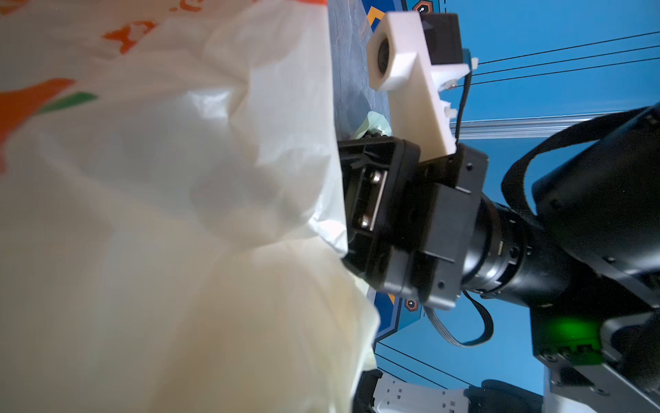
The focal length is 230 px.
larger camera distance pixel 532,87 or pixel 510,251: pixel 532,87
camera-to-pixel 530,275 distance: 5 inches
more remote of pixel 551,108 and pixel 598,369: pixel 551,108
